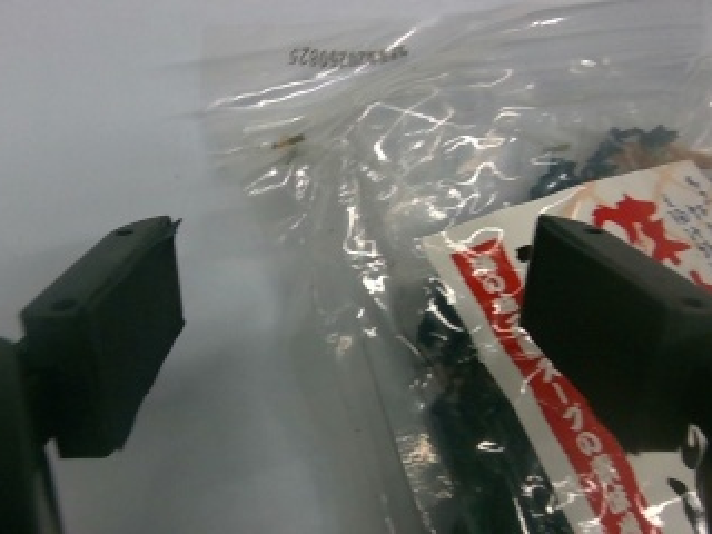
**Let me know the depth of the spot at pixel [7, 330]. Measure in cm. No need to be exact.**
About 11 centimetres.

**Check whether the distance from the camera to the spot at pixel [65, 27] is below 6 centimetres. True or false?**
false

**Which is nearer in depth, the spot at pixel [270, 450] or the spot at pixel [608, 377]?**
The spot at pixel [608, 377].

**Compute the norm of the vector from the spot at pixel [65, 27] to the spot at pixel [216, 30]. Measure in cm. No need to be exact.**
I'd say 4 centimetres.

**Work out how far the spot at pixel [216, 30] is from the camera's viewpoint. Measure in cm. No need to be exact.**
It's roughly 15 centimetres from the lens.

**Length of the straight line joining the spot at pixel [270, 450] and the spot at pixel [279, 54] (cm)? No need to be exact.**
Just about 12 centimetres.

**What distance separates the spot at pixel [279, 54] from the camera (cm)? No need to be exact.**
Roughly 15 centimetres from the viewpoint.

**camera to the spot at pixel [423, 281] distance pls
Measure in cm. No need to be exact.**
Roughly 13 centimetres.

